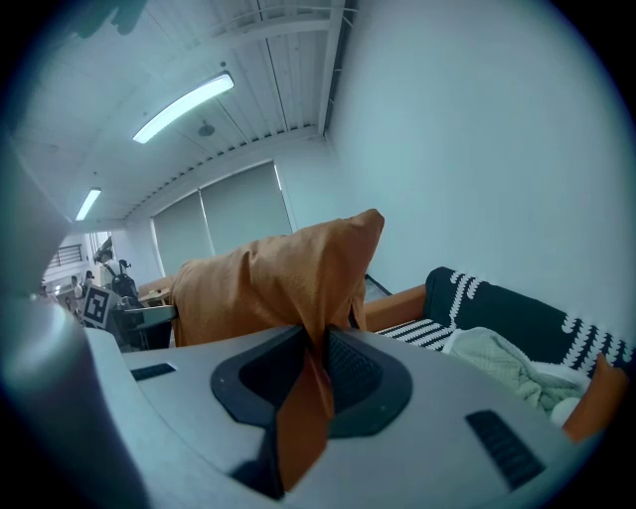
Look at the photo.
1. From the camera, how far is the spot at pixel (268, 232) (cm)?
265.6
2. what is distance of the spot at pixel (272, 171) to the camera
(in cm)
248.8
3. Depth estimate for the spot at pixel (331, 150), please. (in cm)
231.5
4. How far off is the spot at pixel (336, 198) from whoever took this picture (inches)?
97.1
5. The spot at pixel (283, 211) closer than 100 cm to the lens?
No.
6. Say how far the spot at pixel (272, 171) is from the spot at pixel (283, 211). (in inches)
30.5
